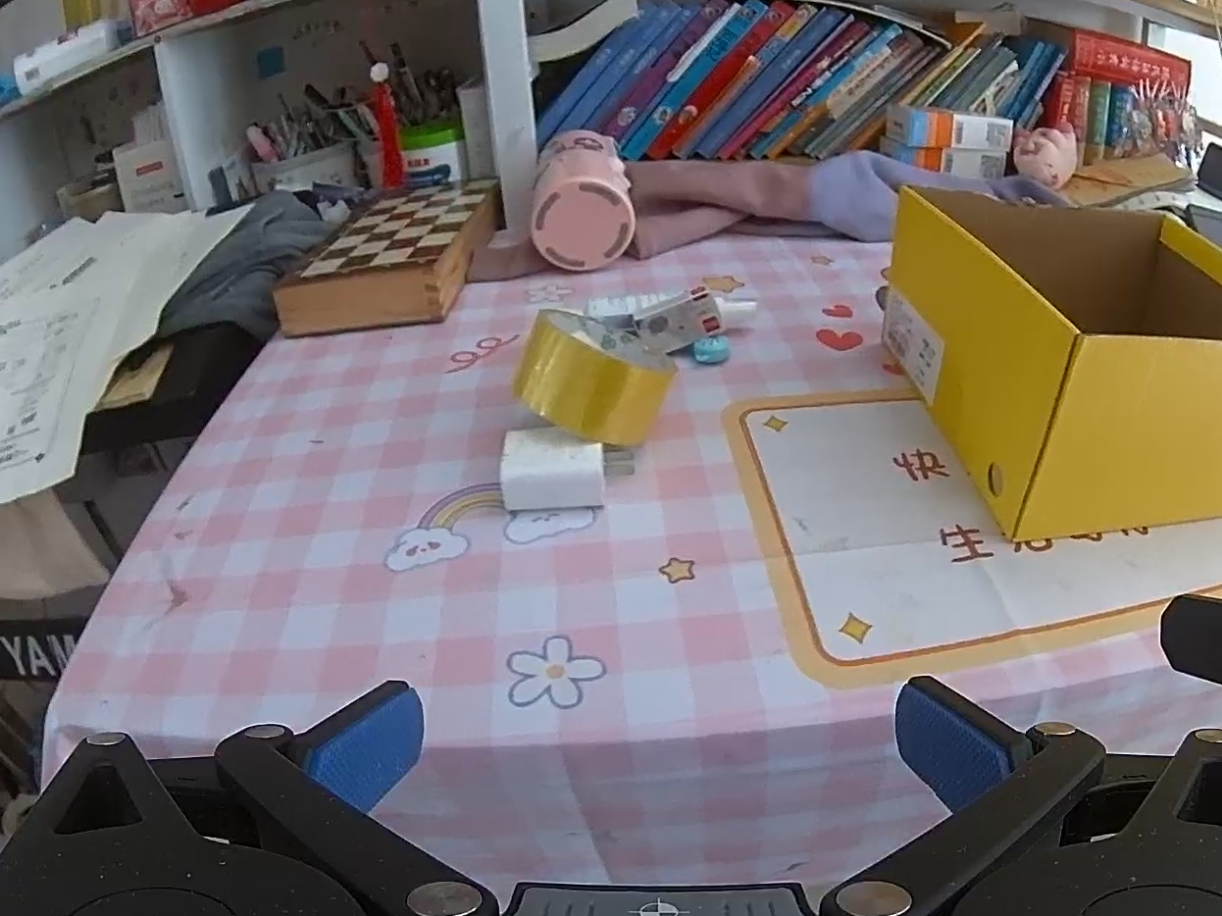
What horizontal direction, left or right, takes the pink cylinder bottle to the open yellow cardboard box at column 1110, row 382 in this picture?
right
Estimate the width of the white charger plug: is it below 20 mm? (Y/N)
N
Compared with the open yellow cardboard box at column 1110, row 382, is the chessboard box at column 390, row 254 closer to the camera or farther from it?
farther
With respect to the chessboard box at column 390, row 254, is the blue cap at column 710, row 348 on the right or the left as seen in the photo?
right
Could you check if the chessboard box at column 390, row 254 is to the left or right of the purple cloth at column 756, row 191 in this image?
left
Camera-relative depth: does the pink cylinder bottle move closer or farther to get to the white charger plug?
closer
